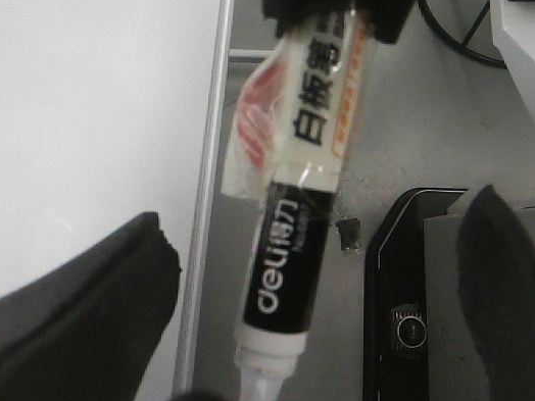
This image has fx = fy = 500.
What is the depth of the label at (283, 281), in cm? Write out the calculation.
True size ≈ 2.8 cm
Opposite edges: (274, 332), (301, 189)
Size in the image = √((301 - 274)² + (332 - 189)²) = 146 px
Distance from the camera = focal length · true size / size in the image = 500 · 2.8 / 146 = 9.6 cm
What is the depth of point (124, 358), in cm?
9.1
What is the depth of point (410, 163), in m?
1.17
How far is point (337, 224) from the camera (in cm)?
110.2
